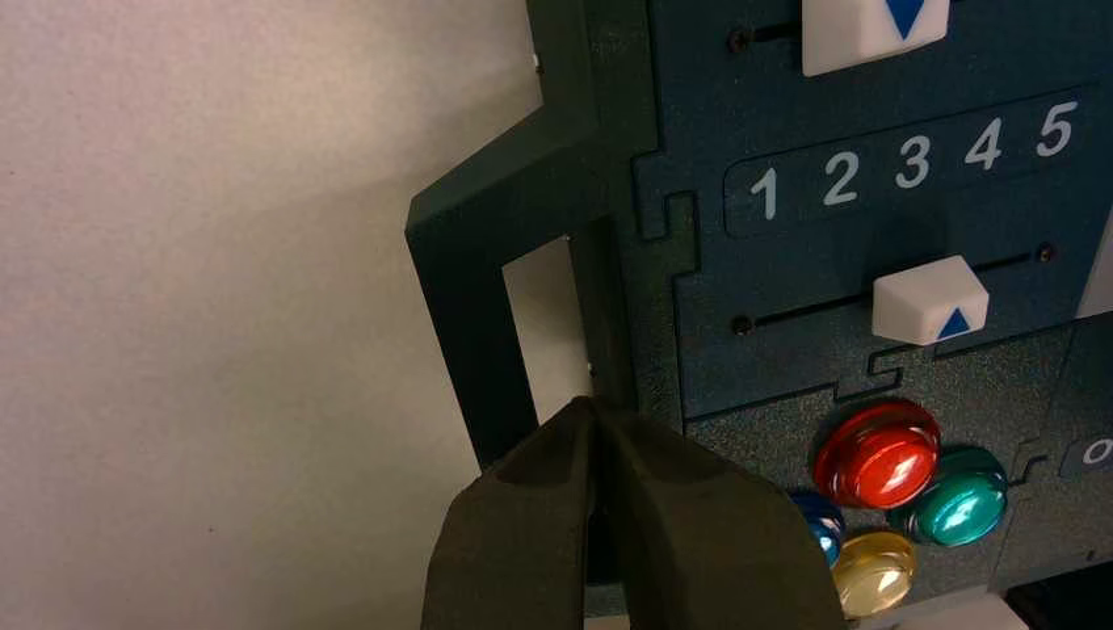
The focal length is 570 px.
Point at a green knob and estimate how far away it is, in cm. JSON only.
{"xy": [956, 511], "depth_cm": 15.0}
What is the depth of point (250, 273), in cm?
18.9
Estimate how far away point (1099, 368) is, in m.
0.147
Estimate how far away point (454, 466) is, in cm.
23.9
